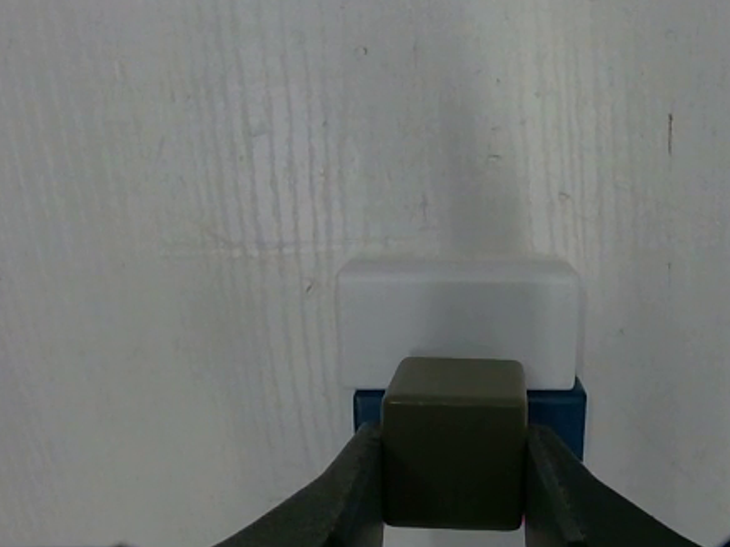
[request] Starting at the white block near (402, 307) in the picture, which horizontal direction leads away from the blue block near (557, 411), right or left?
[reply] left
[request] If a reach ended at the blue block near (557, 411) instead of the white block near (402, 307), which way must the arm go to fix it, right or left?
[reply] left
